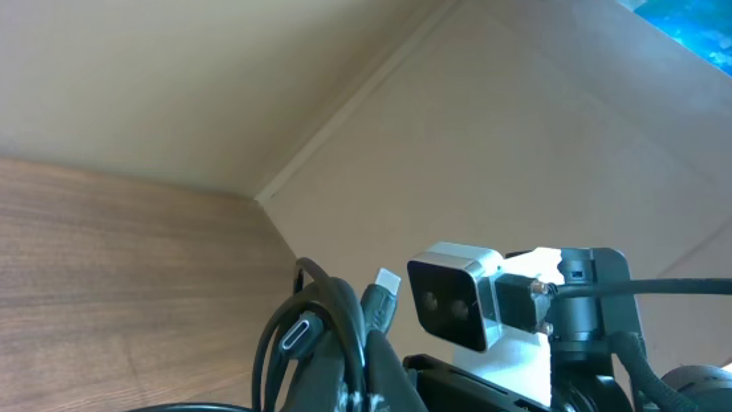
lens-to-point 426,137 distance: 0.877 m
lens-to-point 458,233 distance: 0.828 m
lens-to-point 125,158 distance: 0.696 m
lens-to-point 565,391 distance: 0.224 m
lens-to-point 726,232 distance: 0.642 m
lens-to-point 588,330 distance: 0.233 m
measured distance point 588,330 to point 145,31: 0.608 m
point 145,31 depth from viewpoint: 0.561 m
